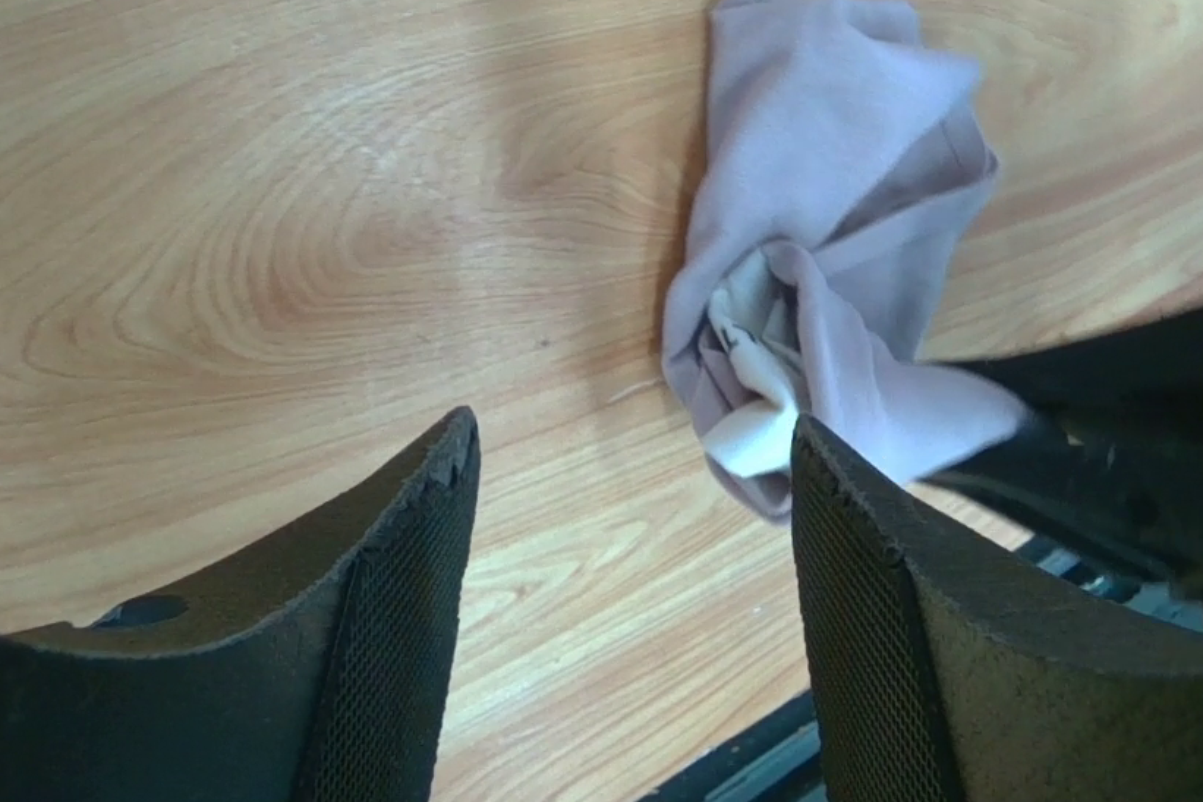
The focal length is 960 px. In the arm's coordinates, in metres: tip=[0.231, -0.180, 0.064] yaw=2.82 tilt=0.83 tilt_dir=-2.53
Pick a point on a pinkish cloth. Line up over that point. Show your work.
Pinkish cloth: at (849, 179)
Spot straight below the gripper: (478, 348)
Offset right in the image ≈ 0.087 m
Offset up in the image ≈ 0.032 m
Image right, in the arm's axes = (cos(yaw), sin(yaw)) = (cos(2.82), sin(2.82)) = (-0.949, 0.316)
Image up, in the arm's axes = (-sin(yaw), cos(yaw)) = (-0.316, -0.949)
Move = offset right · image right + offset up · image up = 0.087 · (-0.949, 0.316) + 0.032 · (-0.316, -0.949) = (-0.093, -0.003) m
Goal = tip + move = (0.231, -0.180) + (-0.093, -0.003) = (0.138, -0.183) m
Length of the move = √((-0.093)² + (-0.003)²) = 0.093 m
Lined up to begin with (within 0.02 m)? 0.093 ≥ 0.02, so no
